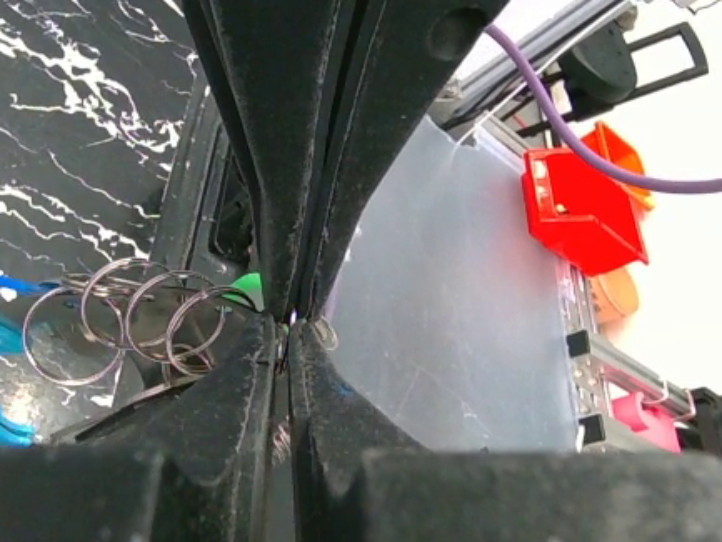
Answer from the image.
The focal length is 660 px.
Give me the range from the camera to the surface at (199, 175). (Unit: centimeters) around 51.0 centimeters
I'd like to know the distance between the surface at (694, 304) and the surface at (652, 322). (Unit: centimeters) around 14.8 centimeters
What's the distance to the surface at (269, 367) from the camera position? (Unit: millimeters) around 115 millimeters
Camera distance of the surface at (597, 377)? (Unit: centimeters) around 83.9 centimeters
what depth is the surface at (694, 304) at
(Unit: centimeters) around 239.1 centimeters
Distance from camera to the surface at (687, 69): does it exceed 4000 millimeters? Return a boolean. false
